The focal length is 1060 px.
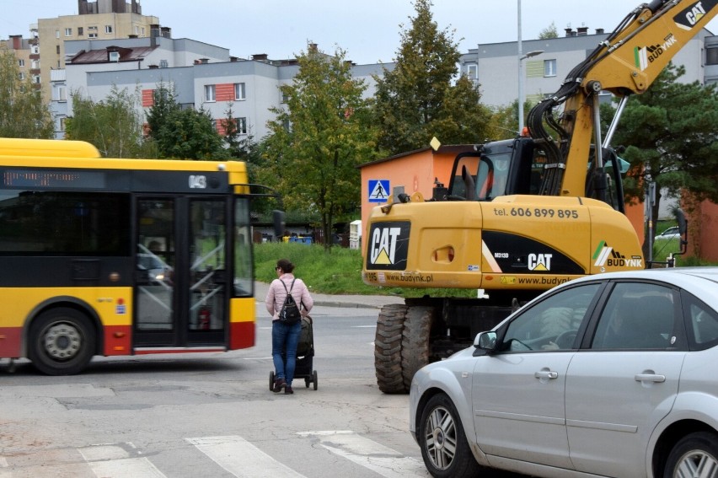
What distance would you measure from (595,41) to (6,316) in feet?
225

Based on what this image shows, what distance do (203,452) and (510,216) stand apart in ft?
16.6

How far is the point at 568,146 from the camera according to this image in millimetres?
14047

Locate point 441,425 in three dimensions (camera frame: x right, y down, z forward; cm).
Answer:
(60, 136, 775)

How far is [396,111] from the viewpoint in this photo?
4906cm

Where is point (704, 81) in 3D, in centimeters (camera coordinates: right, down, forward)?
(2420, -1105, 7425)

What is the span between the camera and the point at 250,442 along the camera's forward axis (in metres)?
9.56

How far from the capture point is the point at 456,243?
12367 mm

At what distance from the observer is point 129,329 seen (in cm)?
1494

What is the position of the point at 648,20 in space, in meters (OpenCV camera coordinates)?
(4.04, -3.05, 14.79)

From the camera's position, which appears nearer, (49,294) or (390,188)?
(49,294)

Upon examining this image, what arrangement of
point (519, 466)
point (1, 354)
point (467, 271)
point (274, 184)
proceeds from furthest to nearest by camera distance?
point (274, 184) → point (1, 354) → point (467, 271) → point (519, 466)

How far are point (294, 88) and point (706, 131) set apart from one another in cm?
1792

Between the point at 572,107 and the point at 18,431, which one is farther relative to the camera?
the point at 572,107

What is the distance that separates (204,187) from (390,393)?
441 centimetres

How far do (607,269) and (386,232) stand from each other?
2.70 metres

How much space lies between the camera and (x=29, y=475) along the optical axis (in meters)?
8.08

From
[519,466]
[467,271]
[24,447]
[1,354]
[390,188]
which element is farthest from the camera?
[390,188]

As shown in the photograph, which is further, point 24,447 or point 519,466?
point 24,447

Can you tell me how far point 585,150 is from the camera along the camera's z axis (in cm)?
1408

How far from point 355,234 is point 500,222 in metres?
38.0

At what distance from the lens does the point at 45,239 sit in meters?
14.8

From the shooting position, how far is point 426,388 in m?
7.91
